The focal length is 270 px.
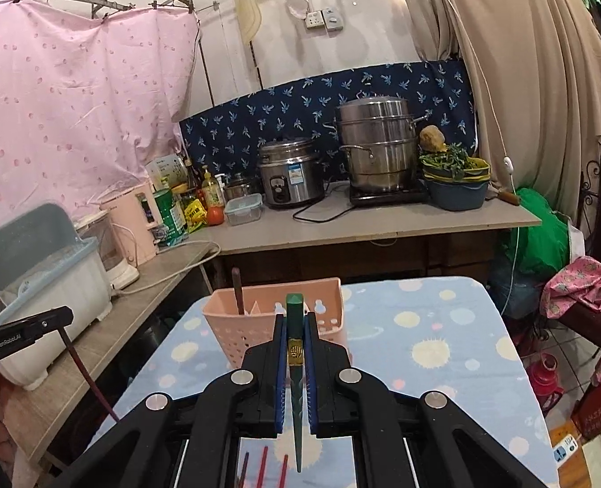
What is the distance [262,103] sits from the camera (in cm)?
117.7

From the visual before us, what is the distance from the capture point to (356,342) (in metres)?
0.435

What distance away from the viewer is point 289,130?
1.225m

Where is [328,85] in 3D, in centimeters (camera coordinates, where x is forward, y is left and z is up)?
(109.0, -12.5, 71.1)

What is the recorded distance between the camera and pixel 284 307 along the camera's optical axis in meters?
0.392

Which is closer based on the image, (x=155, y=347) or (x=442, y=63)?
(x=155, y=347)

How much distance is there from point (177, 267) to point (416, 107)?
1.158 metres

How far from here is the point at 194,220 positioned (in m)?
1.108

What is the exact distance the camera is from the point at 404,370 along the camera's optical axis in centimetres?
35.5

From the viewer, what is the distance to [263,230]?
925 millimetres

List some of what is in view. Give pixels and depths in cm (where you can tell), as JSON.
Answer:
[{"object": "stacked steel steamer pot", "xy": [377, 152], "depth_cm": 84.7}, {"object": "steel rice cooker", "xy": [290, 174], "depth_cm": 101.8}, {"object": "gold band", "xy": [295, 357]}]

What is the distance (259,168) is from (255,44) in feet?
2.412

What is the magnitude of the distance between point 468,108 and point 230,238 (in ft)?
3.687

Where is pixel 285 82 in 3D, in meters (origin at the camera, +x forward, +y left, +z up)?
(1.216, 0.070, 0.811)

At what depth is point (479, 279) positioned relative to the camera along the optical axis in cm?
87.2

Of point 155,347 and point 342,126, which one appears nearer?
point 155,347

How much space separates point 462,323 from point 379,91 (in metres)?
1.051

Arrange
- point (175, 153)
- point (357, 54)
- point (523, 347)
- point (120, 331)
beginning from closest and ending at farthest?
point (120, 331), point (523, 347), point (357, 54), point (175, 153)
